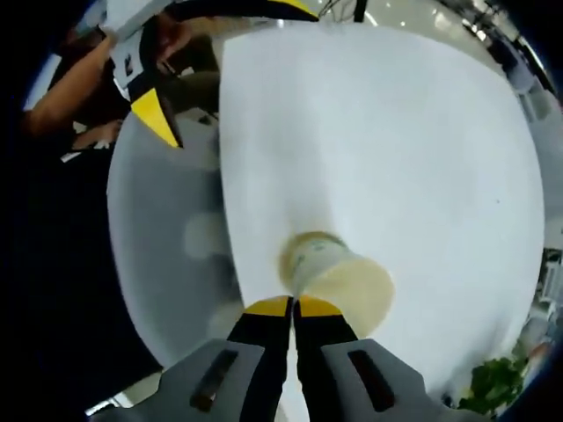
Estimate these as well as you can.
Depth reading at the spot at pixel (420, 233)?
approx. 10.0 in
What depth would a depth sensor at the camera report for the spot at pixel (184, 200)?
approx. 10.2 in
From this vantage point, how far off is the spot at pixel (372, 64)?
approx. 10.3 in
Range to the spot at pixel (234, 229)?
approx. 11.1 in
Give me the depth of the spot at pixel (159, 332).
approx. 6.9 in
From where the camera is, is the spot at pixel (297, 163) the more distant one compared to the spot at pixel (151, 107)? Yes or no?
yes
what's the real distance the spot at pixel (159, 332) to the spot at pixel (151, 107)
approx. 10.9 in
